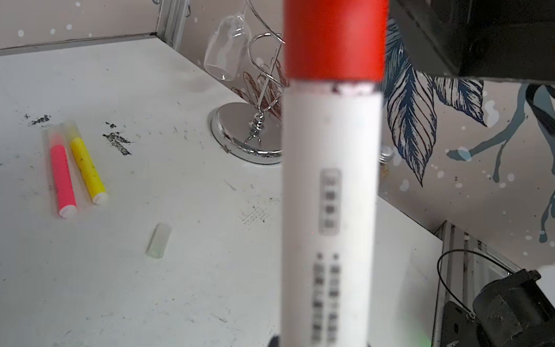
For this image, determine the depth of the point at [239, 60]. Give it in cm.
Somewhere near 60.9 centimetres.
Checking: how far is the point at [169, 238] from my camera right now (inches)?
The camera is 16.7 inches from the point at [169, 238].
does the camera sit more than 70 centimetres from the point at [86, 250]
no
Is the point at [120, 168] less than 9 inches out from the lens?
no
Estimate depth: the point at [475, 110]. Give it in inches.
22.7 inches from the camera.
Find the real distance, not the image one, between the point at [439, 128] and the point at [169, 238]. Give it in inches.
I get 19.2 inches.
